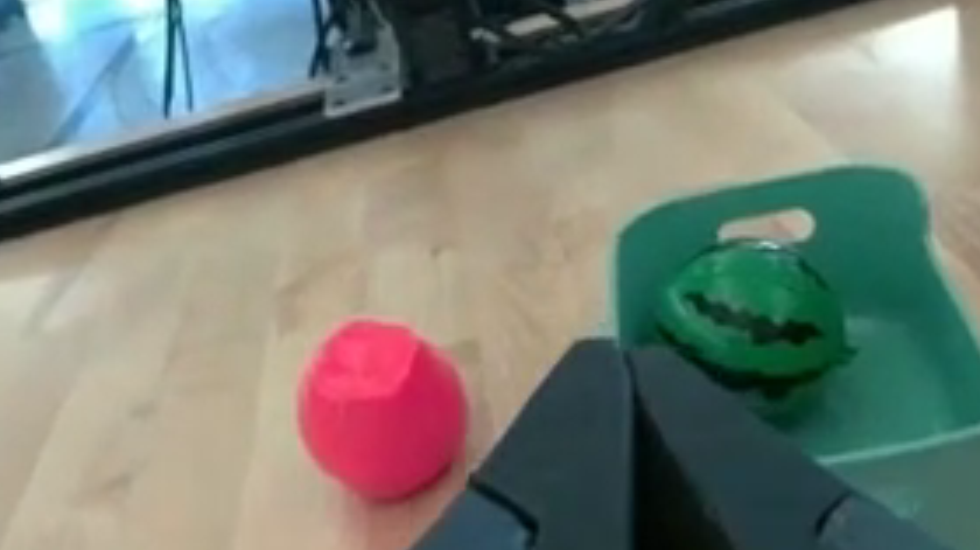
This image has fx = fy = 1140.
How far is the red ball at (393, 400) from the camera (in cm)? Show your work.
True size ≈ 5.4 cm
Opposite edges: (337, 479), (433, 345)
Size in pixels = sqrt((433 - 337)^2 + (479 - 345)^2) = 165 px
Depth = focal length * true size / size in pixels = 1140 * 5.4 / 165 = 37.3 cm
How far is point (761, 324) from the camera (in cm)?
34.5
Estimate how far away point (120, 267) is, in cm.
64.0
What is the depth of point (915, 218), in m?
0.374
